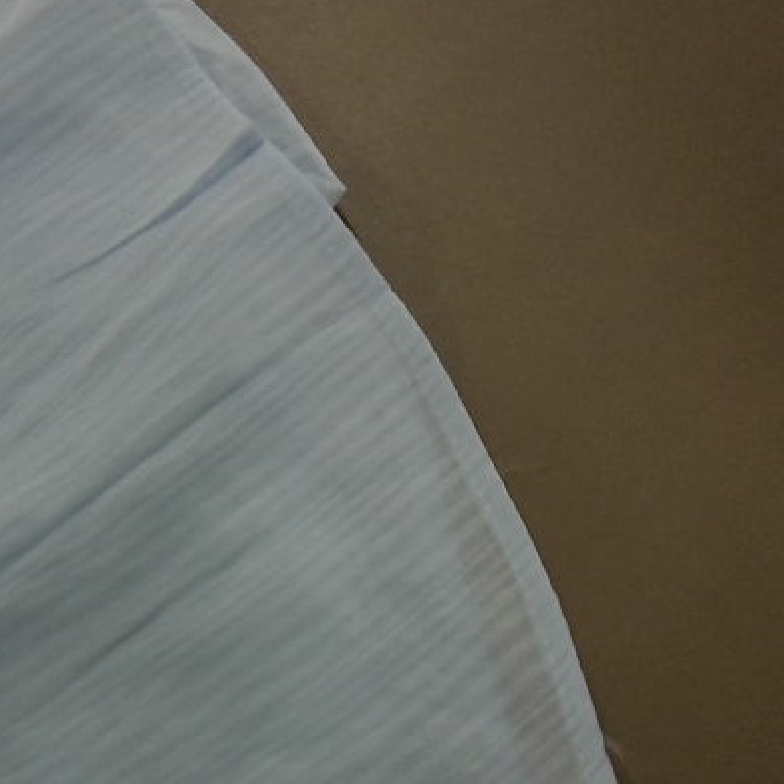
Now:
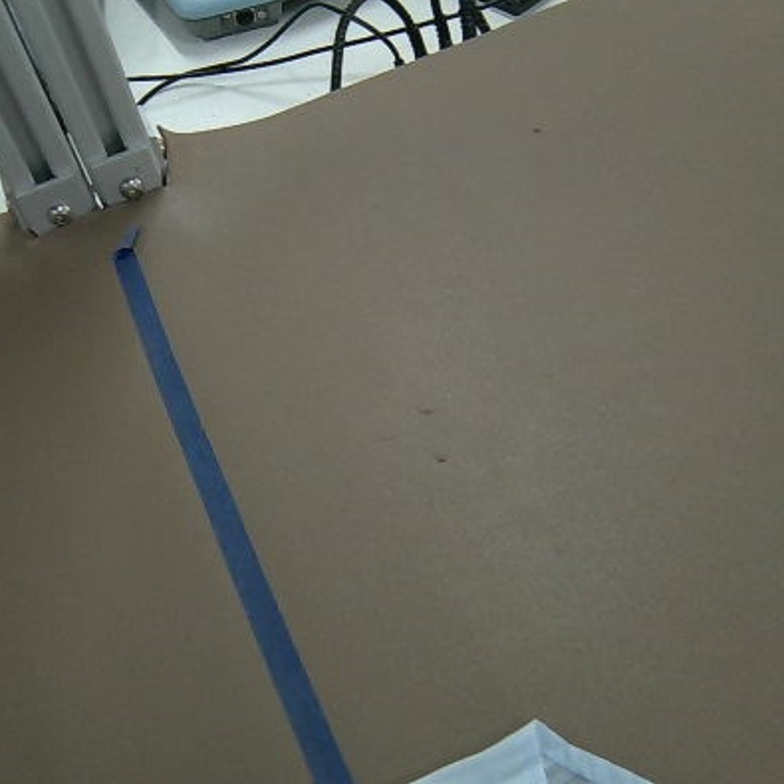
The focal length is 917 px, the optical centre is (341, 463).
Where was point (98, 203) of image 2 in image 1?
out of view
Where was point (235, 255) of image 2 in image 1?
out of view
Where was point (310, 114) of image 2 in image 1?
out of view
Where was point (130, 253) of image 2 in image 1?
out of view
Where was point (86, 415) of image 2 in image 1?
out of view
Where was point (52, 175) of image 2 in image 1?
out of view
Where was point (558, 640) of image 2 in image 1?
out of view
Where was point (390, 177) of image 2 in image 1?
out of view
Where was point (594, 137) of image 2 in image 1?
out of view
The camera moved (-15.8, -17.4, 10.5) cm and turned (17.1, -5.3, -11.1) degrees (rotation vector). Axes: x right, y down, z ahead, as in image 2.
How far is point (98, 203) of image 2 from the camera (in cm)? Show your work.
Same point in image 1: out of view, so can't triangulate
Depth ~ 40.2 cm
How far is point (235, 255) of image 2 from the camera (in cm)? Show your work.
Same point in image 1: out of view, so can't triangulate
Depth ~ 38.1 cm
